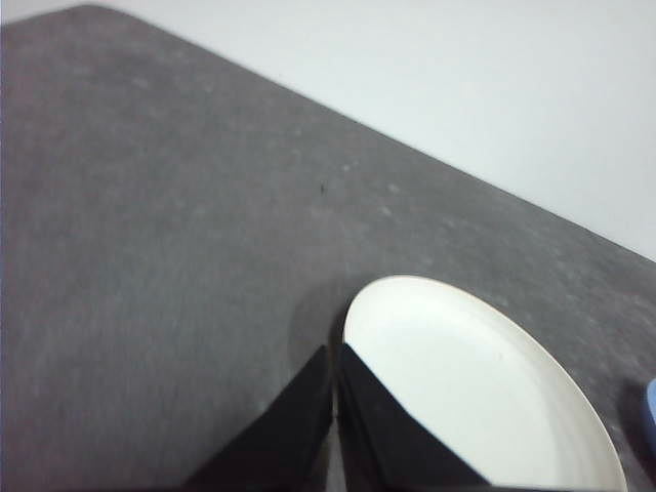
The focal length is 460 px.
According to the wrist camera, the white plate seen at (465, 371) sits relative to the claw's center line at 13.6 cm down.
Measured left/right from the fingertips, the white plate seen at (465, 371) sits 9.5 cm to the right.
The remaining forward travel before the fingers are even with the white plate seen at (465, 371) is 18.5 cm.
